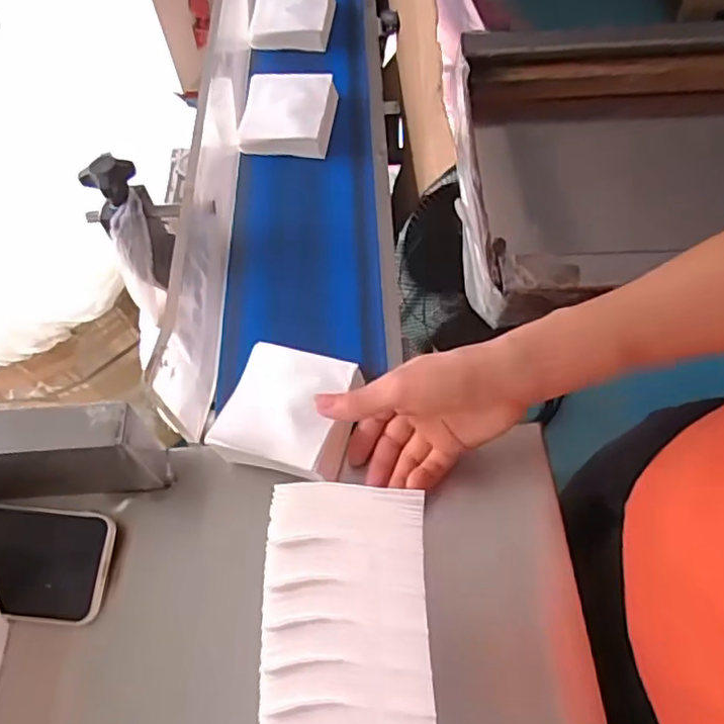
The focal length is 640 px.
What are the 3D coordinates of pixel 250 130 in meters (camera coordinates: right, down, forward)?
(-0.115, -0.240, 0.642)

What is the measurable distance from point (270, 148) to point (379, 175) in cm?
12.1

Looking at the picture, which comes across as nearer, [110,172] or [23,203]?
[110,172]

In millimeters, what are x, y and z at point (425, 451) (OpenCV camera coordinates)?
(47, 64, 484)

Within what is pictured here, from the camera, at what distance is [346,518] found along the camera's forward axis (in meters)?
0.40

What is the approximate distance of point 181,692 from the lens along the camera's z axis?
0.47 meters

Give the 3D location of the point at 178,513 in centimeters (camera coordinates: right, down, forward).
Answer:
(-14.2, 11.5, 50.6)

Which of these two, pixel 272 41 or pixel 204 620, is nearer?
pixel 204 620

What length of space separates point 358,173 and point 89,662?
0.50 meters

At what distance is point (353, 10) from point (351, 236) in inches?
13.15

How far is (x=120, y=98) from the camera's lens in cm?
183.8

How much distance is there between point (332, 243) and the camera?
689 mm

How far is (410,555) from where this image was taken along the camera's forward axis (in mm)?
395

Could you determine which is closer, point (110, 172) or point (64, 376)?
point (110, 172)

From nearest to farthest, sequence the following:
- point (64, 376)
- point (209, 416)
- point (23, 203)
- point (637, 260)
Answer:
1. point (637, 260)
2. point (209, 416)
3. point (64, 376)
4. point (23, 203)

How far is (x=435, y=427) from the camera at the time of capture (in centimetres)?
46.5

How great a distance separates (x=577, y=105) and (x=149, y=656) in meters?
0.63

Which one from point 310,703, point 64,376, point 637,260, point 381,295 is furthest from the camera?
point 64,376

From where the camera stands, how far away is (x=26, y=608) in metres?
0.47

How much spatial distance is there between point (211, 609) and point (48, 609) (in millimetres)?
114

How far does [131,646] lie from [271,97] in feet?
1.75

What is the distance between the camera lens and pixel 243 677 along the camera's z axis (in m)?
0.48

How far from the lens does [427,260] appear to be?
3.411 ft
